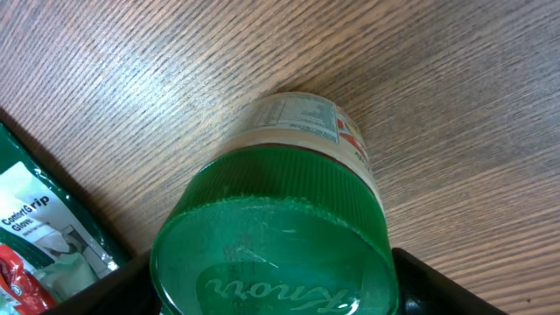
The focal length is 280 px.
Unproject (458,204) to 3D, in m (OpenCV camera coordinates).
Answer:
(0.095, 0.025, 0.148)

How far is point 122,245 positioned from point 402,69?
0.211 metres

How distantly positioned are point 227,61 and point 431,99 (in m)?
0.094

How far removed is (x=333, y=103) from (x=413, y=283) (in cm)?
8.0

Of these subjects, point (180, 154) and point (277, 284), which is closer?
point (277, 284)

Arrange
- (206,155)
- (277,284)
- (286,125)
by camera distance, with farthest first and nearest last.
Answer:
(206,155), (286,125), (277,284)

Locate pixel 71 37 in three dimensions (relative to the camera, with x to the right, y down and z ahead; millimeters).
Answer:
(-101, -59, 138)

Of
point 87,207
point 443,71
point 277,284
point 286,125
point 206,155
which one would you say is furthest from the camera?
point 87,207

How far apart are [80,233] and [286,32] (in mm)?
180

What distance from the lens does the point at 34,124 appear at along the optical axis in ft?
0.545

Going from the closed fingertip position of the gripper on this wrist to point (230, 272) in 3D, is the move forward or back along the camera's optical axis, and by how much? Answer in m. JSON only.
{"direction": "back", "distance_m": 0.024}

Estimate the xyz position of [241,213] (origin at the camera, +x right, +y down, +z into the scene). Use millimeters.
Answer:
(-8, 13, 63)

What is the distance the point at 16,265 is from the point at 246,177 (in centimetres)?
17.2

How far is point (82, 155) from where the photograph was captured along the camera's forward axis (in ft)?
0.563

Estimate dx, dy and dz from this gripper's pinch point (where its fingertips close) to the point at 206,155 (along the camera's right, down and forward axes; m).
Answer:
(-0.039, -0.036, 0.062)

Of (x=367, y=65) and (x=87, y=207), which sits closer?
(x=367, y=65)

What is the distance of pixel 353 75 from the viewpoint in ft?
0.412

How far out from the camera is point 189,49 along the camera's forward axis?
13.2 cm

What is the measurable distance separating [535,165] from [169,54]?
18.1cm

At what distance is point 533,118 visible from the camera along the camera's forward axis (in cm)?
12.3

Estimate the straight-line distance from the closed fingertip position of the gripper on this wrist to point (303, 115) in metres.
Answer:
0.051

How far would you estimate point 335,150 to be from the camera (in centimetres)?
8.6

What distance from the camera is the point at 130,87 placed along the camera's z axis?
0.145 m

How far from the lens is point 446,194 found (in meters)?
0.146

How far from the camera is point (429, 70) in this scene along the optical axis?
120 mm

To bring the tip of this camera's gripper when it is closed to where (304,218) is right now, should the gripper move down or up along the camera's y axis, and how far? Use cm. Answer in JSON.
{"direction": "up", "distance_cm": 2.2}

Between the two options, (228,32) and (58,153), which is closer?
(228,32)
